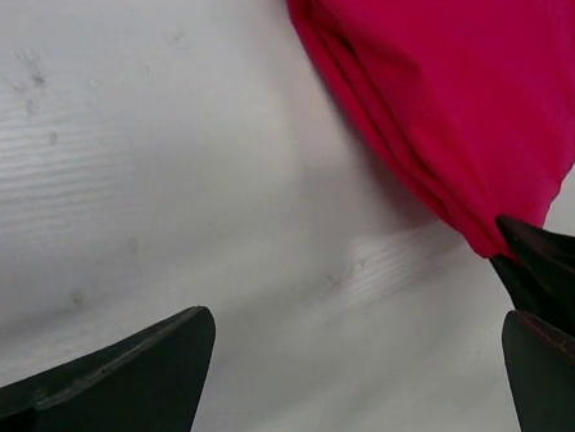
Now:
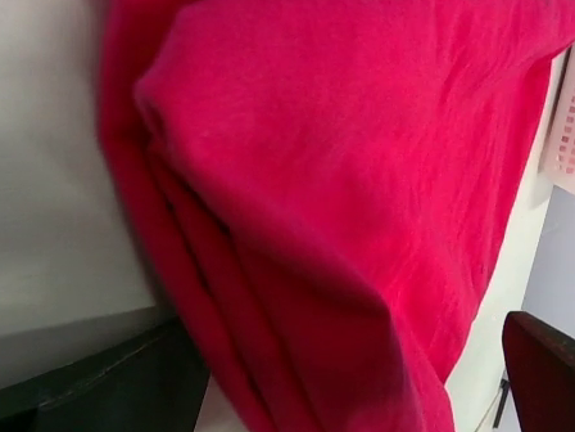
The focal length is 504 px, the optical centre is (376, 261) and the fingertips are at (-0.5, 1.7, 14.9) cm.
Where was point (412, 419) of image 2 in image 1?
[453, 130]
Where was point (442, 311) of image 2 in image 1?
[530, 116]
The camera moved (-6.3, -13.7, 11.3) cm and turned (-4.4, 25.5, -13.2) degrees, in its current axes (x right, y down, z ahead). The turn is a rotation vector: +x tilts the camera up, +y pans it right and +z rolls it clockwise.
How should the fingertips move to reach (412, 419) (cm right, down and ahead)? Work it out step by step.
In image 1: (453, 130)
Lens distortion: small
With the camera's turn undone = (453, 130) rotated by (4.4, -25.5, 13.2) degrees = (260, 80)
Disparity in y = 80 − 419 = -339 px
Pixels from centre = 80 − 261 = -181 px
Depth = (focal length × move down − pixels from centre × move ahead) / disparity = (504 × (-13.7) − (-181) × 11.3) / (-339) = (-6904.8 − (-2045.3)) / (-339) = -4859.5 / (-339) = 14.3 cm
Right of the camera = (x − centre x) × depth / focal length = (412 − 376) × 14.3 / 504 = 1.0 cm
Down from the camera = (y − centre y) × depth / focal length = (419 − 261) × 14.3 / 504 = 4.5 cm
Offset = (right, down, depth) − fingertips = (1.0, 4.5, 14.3) − (-0.5, 1.7, 14.9) = (1.5, 2.8, -0.6) cm
If I closed now, would that point be between the fingertips? maybe
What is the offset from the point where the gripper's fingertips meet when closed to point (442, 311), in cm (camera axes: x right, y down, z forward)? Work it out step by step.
In image 1: (530, 116)
Lens distortion: small
With the camera's turn undone = (530, 116) rotated by (4.4, -25.5, 13.2) degrees = (336, 94)
Disparity in y = 94 − 311 = -217 px
Pixels from centre = 94 − 261 = -167 px
Depth = (focal length × move down − pixels from centre × move ahead) / disparity = (504 × (-13.7) − (-167) × 11.3) / (-217) = (-6904.8 − (-1887.1)) / (-217) = -5017.7 / (-217) = 23.1 cm
Right of the camera = (x − centre x) × depth / focal length = (442 − 376) × 23.1 / 504 = 3.0 cm
Down from the camera = (y − centre y) × depth / focal length = (311 − 261) × 23.1 / 504 = 2.3 cm
Offset = (right, down, depth) − fingertips = (3.0, 2.3, 23.1) − (-0.5, 1.7, 14.9) = (3.5, 0.6, 8.2) cm
If I closed now, would that point be between the fingertips? no
